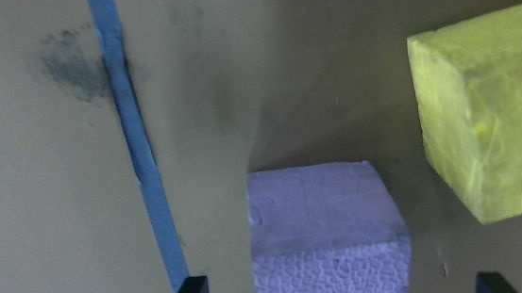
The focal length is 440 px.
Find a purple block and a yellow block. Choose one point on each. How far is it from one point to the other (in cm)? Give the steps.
Purple block: at (326, 258), depth ≈ 15.0 cm
Yellow block: at (510, 119), depth ≈ 14.2 cm
Difference across the image ≈ 7.7 cm
Depth difference = 15.0 - 14.2 = 0.8 cm
Total distance = √(difference across the image² + depth difference²) = √(7.7² + 0.8²) = 7.7 cm
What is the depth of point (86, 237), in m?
0.207
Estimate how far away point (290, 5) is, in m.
0.179
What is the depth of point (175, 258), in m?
0.217
